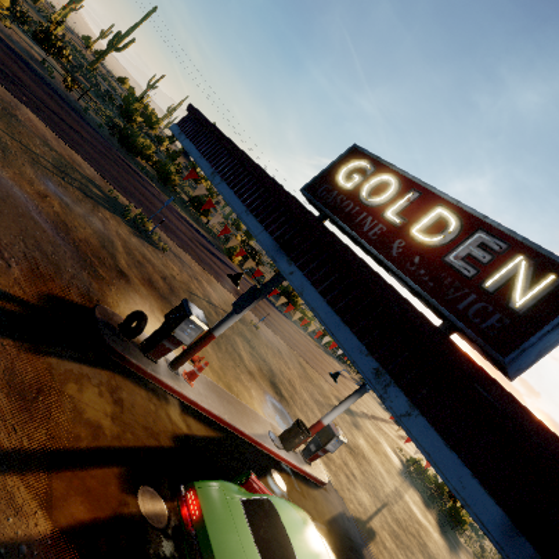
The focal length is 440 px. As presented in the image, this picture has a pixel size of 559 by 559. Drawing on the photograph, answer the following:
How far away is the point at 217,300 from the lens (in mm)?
20955

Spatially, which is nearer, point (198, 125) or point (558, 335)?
point (558, 335)

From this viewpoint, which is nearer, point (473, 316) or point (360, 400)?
point (473, 316)

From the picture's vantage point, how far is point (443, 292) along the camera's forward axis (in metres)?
6.68

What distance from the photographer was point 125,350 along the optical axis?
9.53m

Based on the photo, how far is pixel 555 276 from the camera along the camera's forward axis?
238 inches

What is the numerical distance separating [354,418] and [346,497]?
14.6 meters

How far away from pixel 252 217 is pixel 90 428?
430cm

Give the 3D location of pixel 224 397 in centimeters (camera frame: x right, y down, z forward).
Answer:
(-163, 335, 1311)

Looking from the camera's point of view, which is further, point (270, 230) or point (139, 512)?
point (139, 512)

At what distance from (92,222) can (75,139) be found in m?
7.31

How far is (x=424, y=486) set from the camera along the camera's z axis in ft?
126

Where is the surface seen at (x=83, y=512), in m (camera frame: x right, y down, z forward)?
(-2.59, 3.03, 5.92)

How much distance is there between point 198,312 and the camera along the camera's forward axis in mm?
10545

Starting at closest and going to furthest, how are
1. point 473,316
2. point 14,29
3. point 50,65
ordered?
1. point 473,316
2. point 14,29
3. point 50,65

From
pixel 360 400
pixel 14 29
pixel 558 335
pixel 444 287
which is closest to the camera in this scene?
pixel 558 335

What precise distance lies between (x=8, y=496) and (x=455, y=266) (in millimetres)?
6525

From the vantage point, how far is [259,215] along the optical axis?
6459 mm

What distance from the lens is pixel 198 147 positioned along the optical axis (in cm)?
876

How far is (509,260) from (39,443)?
22.8 feet

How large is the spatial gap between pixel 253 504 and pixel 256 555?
0.81 m

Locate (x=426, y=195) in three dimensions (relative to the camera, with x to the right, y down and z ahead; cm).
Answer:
(251, -148, 780)

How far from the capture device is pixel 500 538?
10.6 ft
